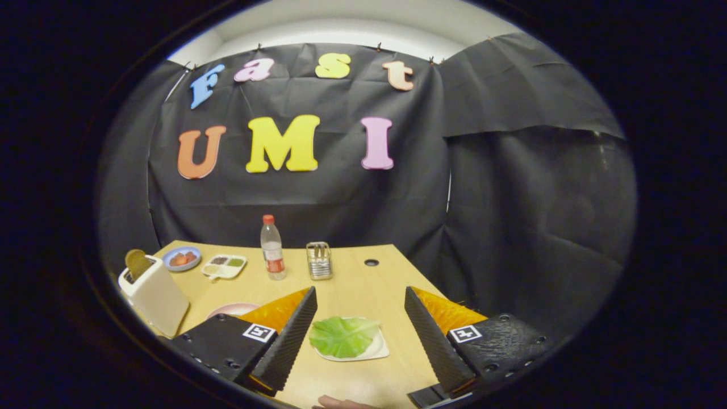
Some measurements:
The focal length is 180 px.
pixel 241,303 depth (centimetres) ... 29
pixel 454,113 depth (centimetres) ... 80
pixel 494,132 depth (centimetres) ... 60
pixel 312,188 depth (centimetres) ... 84
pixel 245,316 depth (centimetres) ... 7
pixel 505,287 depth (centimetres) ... 54
